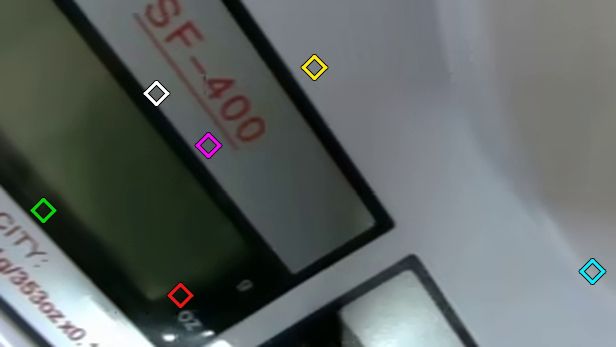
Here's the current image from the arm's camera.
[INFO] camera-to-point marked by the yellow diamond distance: 3.2 in.
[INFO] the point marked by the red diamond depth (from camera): 3.7 in.
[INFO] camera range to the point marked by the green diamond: 3.4 in.
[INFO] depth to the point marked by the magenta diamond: 3.4 in.
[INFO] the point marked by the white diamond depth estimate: 3.2 in.
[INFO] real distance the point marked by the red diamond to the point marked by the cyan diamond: 2.4 in.
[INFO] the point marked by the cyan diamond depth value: 3.3 in.
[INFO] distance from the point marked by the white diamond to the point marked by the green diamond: 1.0 in.
